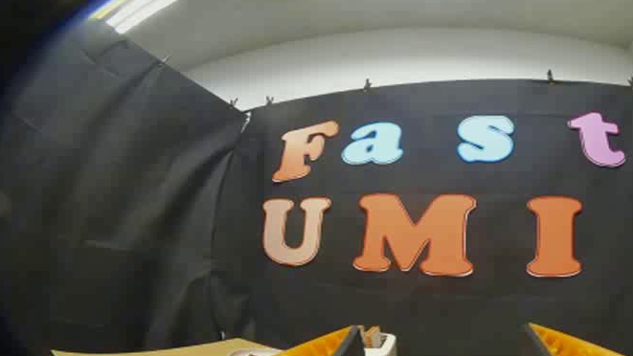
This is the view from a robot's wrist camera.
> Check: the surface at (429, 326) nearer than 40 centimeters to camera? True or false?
False.
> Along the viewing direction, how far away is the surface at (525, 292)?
61.3 centimeters.
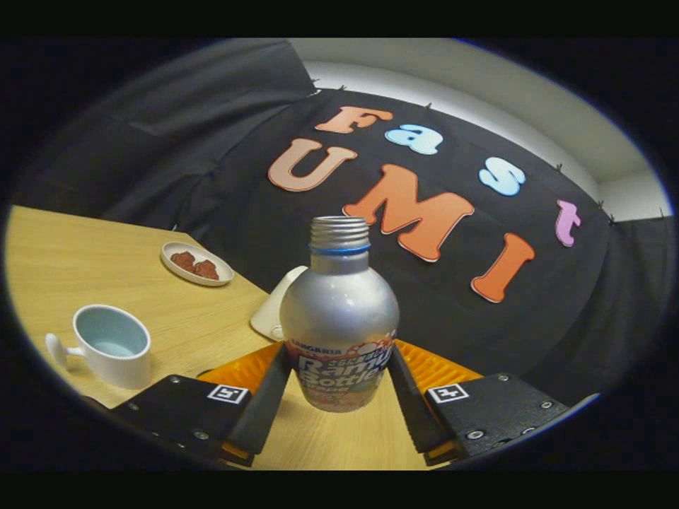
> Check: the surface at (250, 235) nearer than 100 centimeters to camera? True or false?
True.
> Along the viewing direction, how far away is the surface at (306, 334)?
10.2 centimeters.
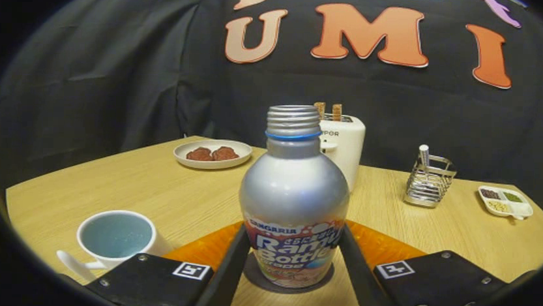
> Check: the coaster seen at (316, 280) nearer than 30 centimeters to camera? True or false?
True.
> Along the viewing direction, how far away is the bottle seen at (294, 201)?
9.8 centimeters.
